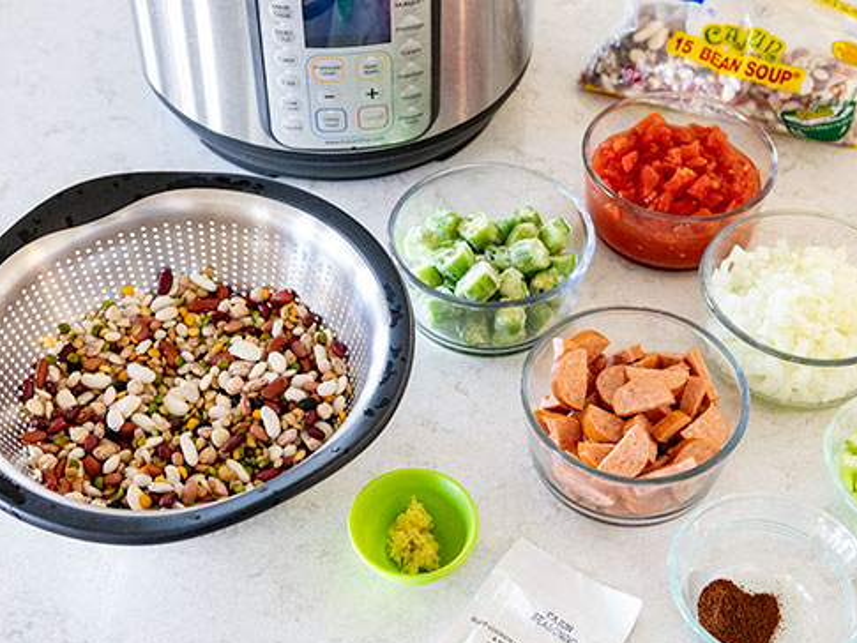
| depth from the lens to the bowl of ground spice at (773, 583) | 35.9 in. |
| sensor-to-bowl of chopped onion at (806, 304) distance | 37.7 in. |
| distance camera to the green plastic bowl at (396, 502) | 36.2 in. |
